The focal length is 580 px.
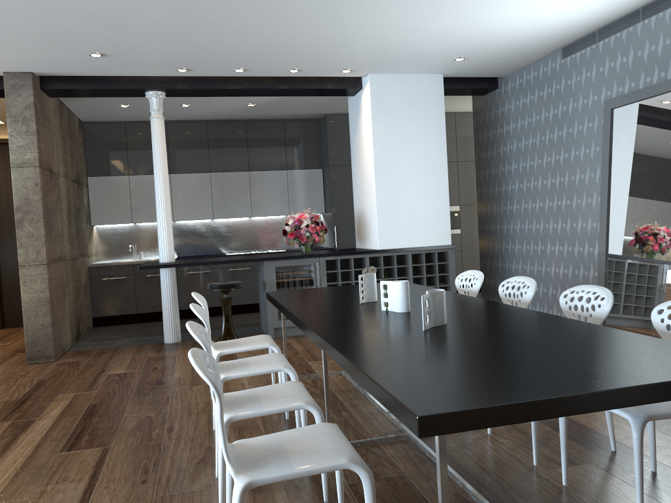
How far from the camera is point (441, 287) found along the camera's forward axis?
24.4 ft

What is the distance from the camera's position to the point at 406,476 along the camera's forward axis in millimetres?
2839

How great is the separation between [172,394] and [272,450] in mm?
2675

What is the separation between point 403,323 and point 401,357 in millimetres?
751

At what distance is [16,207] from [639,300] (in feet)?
19.8

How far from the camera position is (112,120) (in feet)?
28.1

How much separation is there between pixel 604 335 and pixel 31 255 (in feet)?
18.3

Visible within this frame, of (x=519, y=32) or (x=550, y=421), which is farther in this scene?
(x=519, y=32)

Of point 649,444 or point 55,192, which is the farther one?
point 55,192

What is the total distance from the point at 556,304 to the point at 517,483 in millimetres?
4232

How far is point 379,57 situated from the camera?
6.16m

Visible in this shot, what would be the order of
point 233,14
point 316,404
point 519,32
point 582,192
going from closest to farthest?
point 316,404
point 233,14
point 519,32
point 582,192

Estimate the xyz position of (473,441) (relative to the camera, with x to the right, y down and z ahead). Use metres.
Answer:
(0.77, 1.06, 3.23)

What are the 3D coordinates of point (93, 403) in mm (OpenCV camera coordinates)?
(-1843, 1160, 4423)

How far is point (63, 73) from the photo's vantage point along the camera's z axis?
6.07 m

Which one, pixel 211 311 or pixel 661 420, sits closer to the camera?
pixel 661 420

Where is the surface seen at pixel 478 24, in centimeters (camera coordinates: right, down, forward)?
(130, -206, 528)

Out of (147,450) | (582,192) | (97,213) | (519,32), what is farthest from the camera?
(97,213)

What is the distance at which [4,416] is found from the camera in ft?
13.8

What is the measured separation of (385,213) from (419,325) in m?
4.12

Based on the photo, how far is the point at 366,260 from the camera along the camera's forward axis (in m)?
6.88

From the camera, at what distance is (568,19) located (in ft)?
17.4

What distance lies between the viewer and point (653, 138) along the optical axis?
496 centimetres
